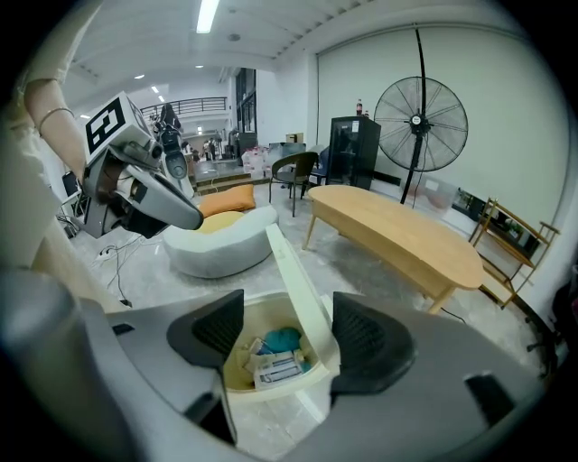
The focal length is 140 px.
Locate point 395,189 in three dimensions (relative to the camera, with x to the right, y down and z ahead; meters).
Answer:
(1.363, -0.473, 1.422)

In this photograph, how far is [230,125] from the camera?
19.536 feet

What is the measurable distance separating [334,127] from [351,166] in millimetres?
466

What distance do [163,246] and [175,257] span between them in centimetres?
54.4

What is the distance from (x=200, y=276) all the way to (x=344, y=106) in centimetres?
275.0

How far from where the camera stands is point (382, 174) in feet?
5.157

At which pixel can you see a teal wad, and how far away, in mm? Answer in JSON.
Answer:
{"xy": [276, 339], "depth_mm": 423}

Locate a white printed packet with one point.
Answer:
(276,366)

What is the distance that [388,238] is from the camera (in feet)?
1.349

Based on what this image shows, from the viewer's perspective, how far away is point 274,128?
3.013 meters

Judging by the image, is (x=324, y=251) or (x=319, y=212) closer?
(x=319, y=212)

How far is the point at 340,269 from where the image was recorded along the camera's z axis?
874 mm

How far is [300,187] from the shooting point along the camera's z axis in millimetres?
2419

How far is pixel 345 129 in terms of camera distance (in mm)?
1110

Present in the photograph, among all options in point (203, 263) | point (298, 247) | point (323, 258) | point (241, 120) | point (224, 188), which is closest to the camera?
point (203, 263)

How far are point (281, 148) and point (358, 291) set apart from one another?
229.6 cm

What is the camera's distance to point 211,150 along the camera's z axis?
5.888 meters

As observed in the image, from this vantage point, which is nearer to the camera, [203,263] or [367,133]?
[203,263]

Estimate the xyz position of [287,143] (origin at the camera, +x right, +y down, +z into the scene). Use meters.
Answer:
(0.011, -1.444, 2.109)
